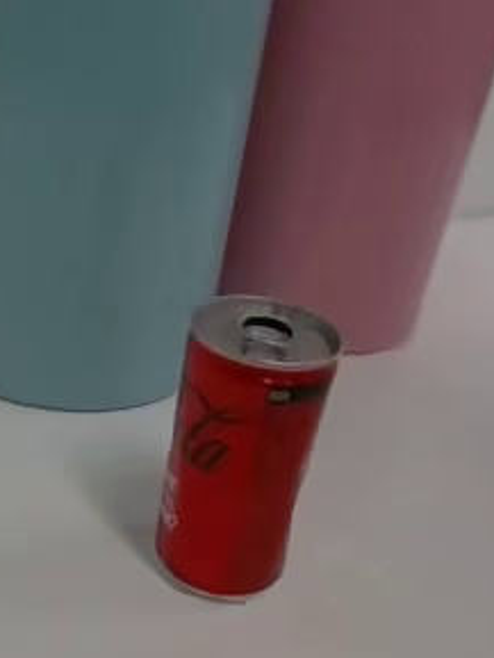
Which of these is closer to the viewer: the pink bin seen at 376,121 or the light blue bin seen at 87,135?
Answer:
The light blue bin
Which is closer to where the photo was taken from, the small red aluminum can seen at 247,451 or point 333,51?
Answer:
The small red aluminum can seen at 247,451
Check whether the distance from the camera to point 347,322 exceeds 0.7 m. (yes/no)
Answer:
No
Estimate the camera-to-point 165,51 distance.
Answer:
0.372 m
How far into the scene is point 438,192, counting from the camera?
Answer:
0.519 m
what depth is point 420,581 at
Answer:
0.352 m
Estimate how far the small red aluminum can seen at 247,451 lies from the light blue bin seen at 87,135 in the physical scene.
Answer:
0.159 m
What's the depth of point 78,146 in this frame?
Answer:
0.379 m
